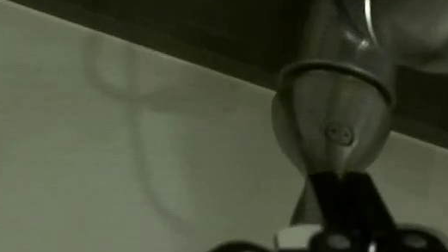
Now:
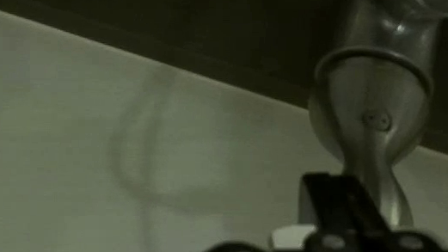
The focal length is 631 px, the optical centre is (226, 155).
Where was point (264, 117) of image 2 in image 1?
[228, 96]
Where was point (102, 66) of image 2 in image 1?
[60, 41]
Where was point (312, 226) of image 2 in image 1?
on the gripper
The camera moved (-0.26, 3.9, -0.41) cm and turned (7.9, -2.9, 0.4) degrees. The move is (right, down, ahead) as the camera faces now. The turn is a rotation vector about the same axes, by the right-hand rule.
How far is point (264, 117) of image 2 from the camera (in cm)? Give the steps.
In image 1: (228, 96)
Lens distortion: small
Corrected for the turn = (228, 96) rotated by (-7.9, 2.9, -0.4) degrees = (260, 183)
Shift in y = 183 − 117 = 66 px
Pixels from centre = 183 − 155 = 28 px
Depth = (focal length × move down − pixels from centre × move ahead) / shift = (631 × 3.9 − 28 × (-0.41)) / 66 = (2460.9 − (-11.48)) / 66 = 2472.38 / 66 = 37.5 cm
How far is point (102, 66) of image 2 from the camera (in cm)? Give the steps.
In image 1: (60, 41)
Lens distortion: small
Corrected for the turn = (60, 41) rotated by (-7.9, 2.9, -0.4) degrees = (95, 131)
Shift in y = 131 − 66 = 65 px
Pixels from centre = 131 − 155 = -24 px
Depth = (focal length × move down − pixels from centre × move ahead) / shift = (631 × 3.9 − (-24) × (-0.41)) / 65 = (2460.9 − 9.84) / 65 = 2451.06 / 65 = 37.7 cm
